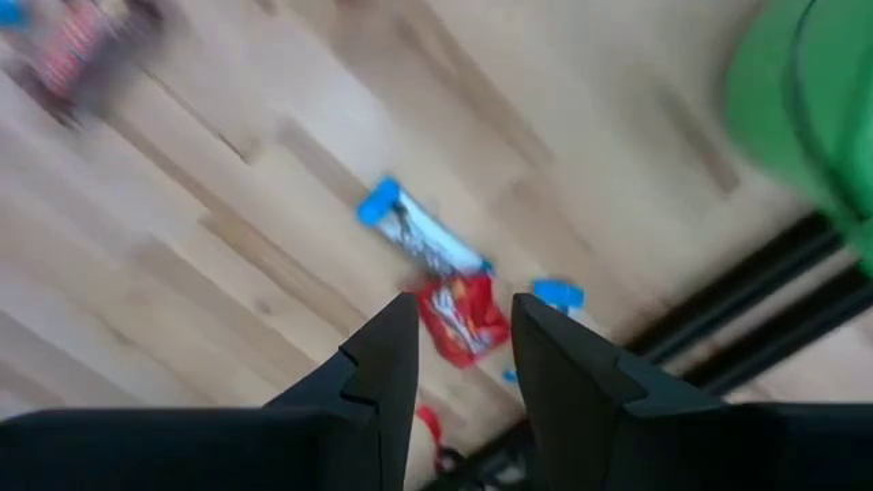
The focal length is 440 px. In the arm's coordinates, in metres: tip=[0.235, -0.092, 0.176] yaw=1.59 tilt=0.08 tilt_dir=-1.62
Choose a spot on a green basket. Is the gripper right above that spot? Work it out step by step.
Green basket: at (798, 109)
Going straight down, the gripper lands at: (475, 171)
Error right in the picture ~ 0.120 m
Error up in the picture ~ 0.046 m
Picture right, in the arm's axes = (cos(yaw), sin(yaw)) = (cos(1.59), sin(1.59)) = (-0.019, 1.000)
Picture up, in the arm's axes = (-sin(yaw), cos(yaw)) = (-1.000, -0.019)
Move = error right * picture right + error up * picture up = 0.120 * (-0.019, 1.000) + 0.046 * (-1.000, -0.019) = (-0.048, 0.119) m
New position = tip + move = (0.235, -0.092) + (-0.048, 0.119) = (0.187, 0.027) m
Distance to move = sqrt((-0.048)**2 + 0.119**2) = 0.128 m
Lined up (within 0.02 m)? 0.128 >= 0.02, so no
